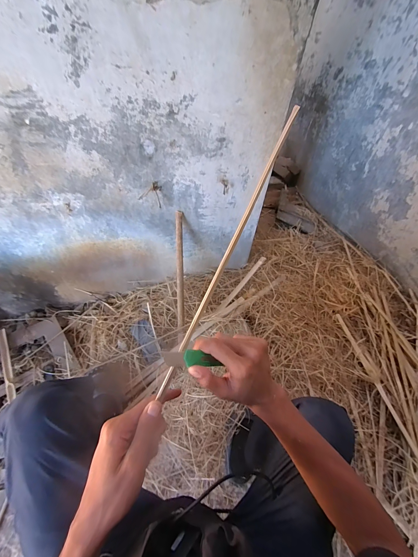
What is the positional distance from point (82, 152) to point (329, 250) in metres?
1.25

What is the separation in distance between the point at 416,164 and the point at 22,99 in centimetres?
140.5

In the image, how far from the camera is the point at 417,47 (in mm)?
1007

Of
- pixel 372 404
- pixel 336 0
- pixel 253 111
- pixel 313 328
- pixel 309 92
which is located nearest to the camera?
pixel 253 111

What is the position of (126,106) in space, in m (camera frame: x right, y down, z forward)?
(-0.212, -0.439, 0.642)

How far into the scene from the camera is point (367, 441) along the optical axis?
2.755 feet

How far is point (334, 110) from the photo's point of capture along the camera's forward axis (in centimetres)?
143.7

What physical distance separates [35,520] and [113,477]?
26.1 cm

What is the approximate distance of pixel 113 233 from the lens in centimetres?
92.8

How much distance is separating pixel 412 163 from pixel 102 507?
148.0 centimetres

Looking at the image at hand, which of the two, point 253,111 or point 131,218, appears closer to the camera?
point 253,111

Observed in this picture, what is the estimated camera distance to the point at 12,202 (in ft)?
2.46

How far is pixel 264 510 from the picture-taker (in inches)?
17.00

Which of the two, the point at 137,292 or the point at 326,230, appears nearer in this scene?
the point at 137,292

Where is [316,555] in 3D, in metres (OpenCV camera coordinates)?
(0.176, 0.453, 0.411)

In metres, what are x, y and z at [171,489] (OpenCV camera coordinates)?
(-0.114, 0.633, 0.754)

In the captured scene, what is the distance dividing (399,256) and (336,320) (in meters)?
0.48

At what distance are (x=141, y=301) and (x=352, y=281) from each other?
98.9 centimetres

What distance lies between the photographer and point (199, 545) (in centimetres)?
38.7

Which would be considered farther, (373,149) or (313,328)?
(373,149)

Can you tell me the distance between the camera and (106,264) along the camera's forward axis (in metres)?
1.04

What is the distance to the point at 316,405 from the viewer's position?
0.45 meters

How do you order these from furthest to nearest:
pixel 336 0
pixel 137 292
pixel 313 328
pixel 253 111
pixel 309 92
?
pixel 309 92 → pixel 336 0 → pixel 137 292 → pixel 313 328 → pixel 253 111
